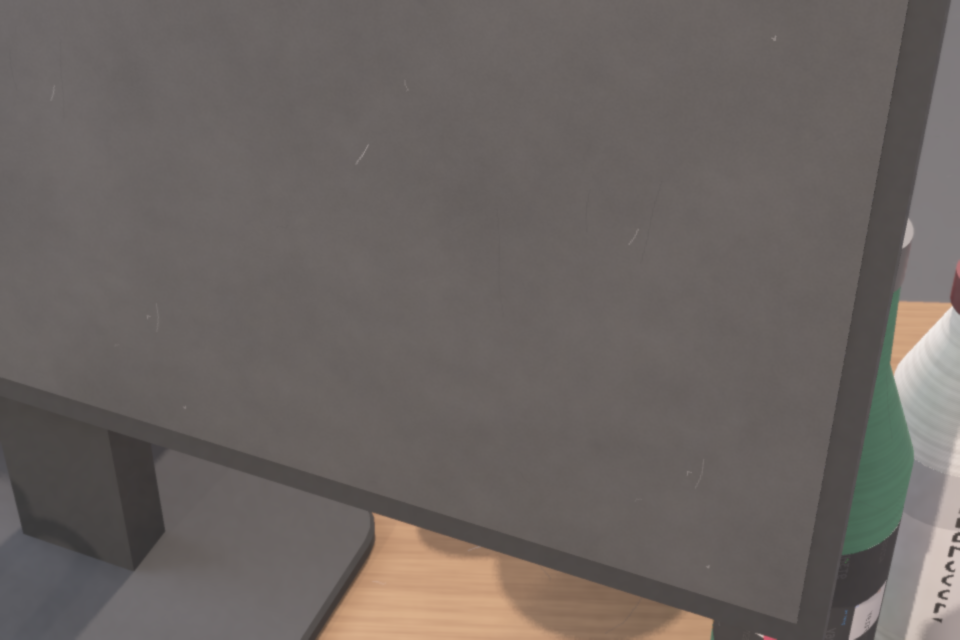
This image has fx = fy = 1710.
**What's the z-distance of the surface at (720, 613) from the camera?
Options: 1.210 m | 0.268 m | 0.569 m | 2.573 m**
0.569 m

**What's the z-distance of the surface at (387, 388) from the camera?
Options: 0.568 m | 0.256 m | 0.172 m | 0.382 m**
0.568 m

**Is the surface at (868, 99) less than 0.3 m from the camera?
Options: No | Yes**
No

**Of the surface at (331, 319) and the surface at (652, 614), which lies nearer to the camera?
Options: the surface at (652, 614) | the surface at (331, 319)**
the surface at (331, 319)

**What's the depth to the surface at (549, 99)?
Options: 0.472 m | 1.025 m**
0.472 m

